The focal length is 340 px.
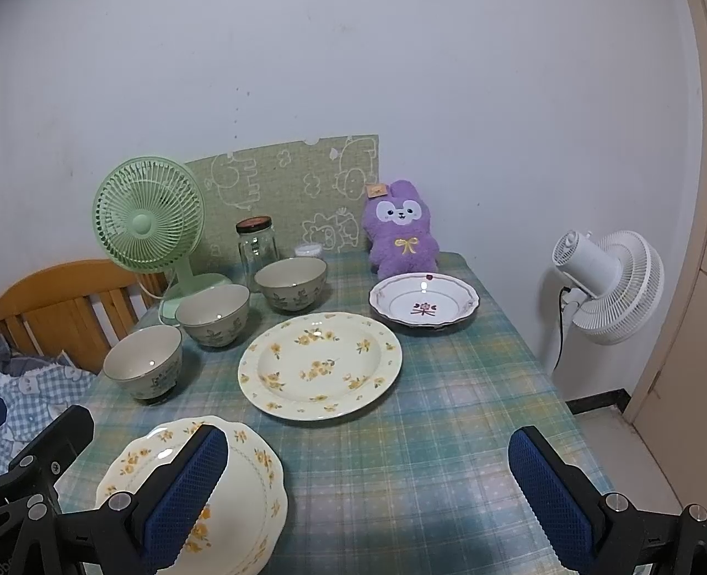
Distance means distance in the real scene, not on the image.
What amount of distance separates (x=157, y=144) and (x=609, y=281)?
1060 mm

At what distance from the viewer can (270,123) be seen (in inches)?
25.70

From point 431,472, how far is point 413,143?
631 mm

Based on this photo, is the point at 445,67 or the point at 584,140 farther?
the point at 584,140

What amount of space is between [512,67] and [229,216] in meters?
0.733

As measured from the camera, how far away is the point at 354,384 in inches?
15.61

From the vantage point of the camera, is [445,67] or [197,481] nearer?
[197,481]

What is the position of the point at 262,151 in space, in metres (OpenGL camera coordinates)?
(-0.197, 0.298, -0.679)

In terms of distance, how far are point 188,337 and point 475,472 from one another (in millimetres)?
499

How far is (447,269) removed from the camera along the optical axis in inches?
27.48

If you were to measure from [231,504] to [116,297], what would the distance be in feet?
2.524

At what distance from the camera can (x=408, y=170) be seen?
27.94 inches

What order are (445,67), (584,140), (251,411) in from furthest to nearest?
(584,140), (445,67), (251,411)

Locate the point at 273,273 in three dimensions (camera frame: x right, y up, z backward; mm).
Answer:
(-144, 26, -607)

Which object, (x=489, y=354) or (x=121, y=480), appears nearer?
(x=121, y=480)

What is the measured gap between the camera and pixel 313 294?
557 millimetres

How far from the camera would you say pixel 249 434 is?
30.6 centimetres

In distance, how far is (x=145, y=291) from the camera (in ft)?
2.475

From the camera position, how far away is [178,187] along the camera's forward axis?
1.617ft

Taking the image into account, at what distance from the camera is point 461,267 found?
69.9 centimetres

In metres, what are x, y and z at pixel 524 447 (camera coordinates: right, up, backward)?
(0.054, -0.049, -0.088)

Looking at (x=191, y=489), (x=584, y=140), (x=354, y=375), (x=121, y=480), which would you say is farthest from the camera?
(x=584, y=140)

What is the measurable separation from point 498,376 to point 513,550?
0.762 feet
